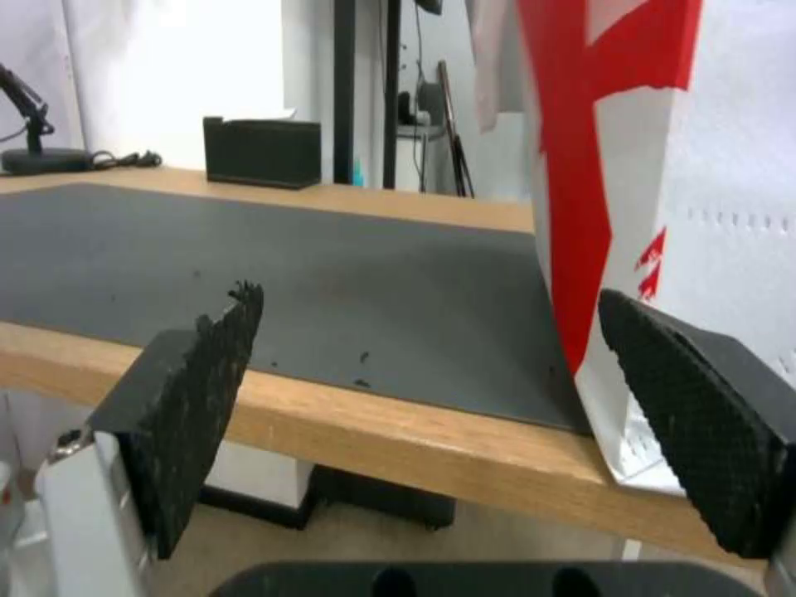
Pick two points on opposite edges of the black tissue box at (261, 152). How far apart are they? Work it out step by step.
Actual span ≈ 22.6 cm
Opposite edges: (205, 150), (320, 155)
Span in pixels = √((320 − 205)² + (155 − 150)²) = 115 px
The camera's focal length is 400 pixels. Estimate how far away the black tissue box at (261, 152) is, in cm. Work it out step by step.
Distance from the camera = focal length × actual span / span in pixels = 400 × 22.6 / 115 = 78.6 cm
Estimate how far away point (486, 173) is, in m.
2.946
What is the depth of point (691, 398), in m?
0.089
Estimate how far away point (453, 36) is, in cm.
277.1
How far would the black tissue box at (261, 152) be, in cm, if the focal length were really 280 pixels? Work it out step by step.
Distance from the camera = focal length × actual span / span in pixels = 280 × 22.6 / 115 = 55.0 cm
